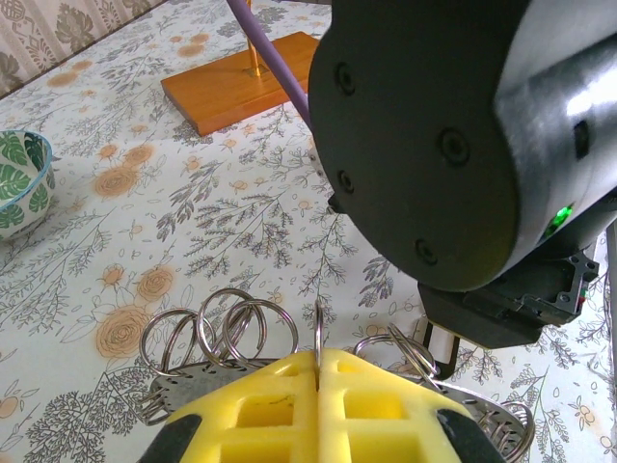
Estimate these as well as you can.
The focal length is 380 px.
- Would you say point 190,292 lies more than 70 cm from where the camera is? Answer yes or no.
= no
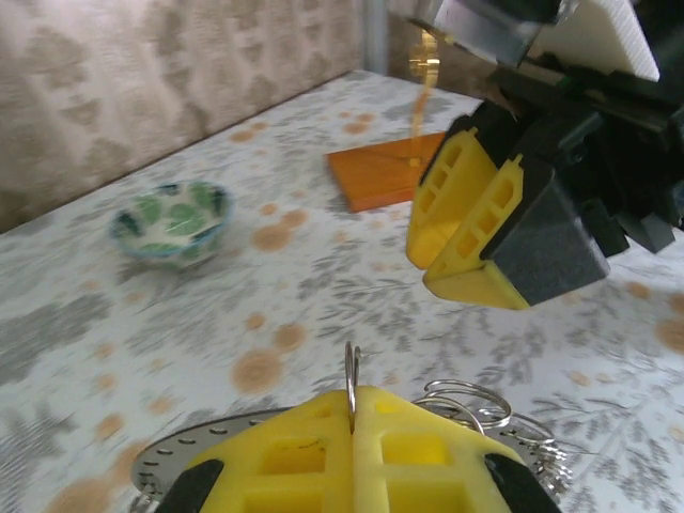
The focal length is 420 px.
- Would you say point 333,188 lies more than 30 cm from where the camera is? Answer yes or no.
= yes
